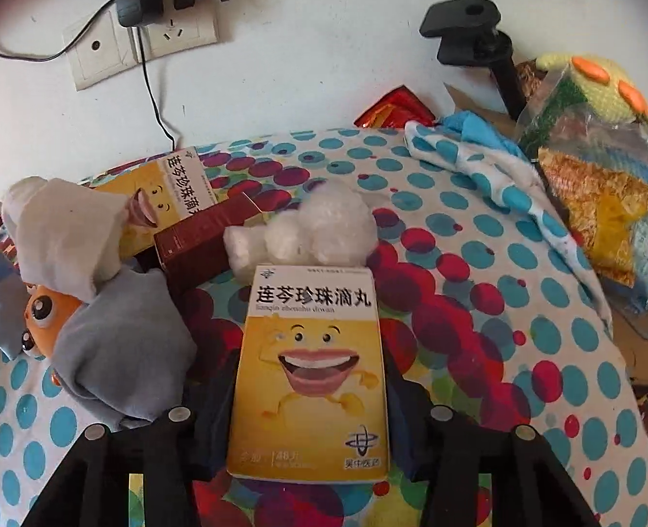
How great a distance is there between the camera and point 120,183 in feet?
0.488

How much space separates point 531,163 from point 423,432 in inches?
11.30

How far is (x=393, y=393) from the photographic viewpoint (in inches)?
3.44

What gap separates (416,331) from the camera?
13.9 centimetres

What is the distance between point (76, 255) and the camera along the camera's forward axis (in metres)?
0.094

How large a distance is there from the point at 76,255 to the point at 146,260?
5.6 centimetres

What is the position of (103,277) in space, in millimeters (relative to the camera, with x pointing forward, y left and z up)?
(106, 97, -5)

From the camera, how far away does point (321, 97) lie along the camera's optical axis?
0.284m

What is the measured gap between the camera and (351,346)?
0.101m

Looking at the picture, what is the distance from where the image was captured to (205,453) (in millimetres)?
61

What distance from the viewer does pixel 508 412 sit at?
10.6cm

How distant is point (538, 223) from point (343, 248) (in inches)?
6.06

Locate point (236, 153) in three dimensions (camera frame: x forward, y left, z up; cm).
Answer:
(27.5, 8.5, 11.1)

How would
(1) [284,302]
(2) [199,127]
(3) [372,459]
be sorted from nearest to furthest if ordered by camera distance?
(3) [372,459] < (1) [284,302] < (2) [199,127]

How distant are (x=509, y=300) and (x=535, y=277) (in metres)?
0.035

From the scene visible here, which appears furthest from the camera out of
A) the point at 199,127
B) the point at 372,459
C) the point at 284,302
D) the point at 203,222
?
the point at 199,127

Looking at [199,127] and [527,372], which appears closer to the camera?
[527,372]

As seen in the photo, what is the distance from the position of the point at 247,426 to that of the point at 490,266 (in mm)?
162

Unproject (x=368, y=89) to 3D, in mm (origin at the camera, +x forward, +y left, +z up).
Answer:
(282, -50, 188)

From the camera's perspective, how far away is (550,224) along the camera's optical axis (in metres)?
0.166

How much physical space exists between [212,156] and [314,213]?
19.1 cm

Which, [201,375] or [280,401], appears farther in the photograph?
[201,375]
